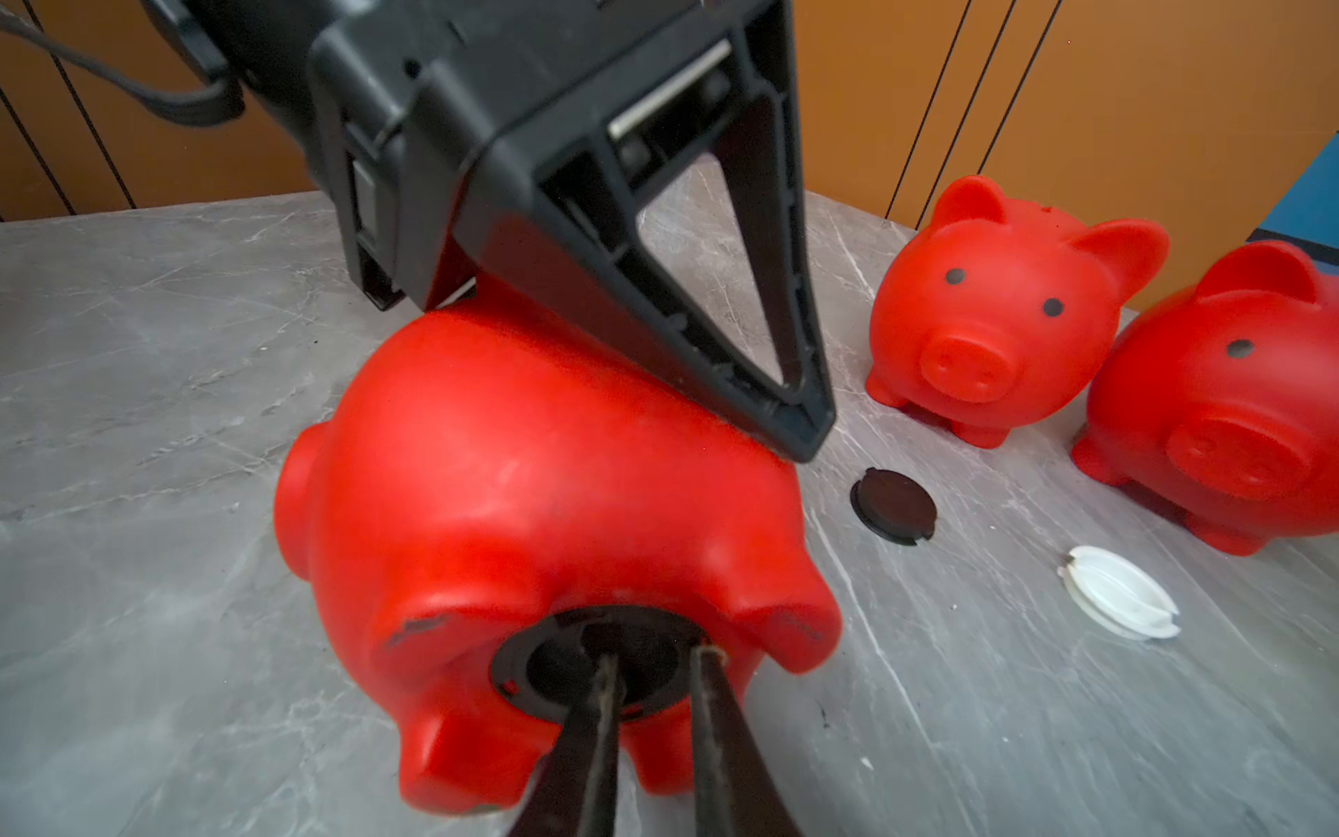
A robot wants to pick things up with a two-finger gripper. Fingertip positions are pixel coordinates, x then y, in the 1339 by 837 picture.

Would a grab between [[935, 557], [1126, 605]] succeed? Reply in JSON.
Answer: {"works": false, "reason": "finger_hits_object"}

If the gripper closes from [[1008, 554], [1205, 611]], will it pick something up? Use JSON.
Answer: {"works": true}

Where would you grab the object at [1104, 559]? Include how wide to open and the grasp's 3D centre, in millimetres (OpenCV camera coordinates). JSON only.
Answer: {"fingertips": [[1037, 536], [1203, 672]], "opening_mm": 58, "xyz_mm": [179, 69, 184]}

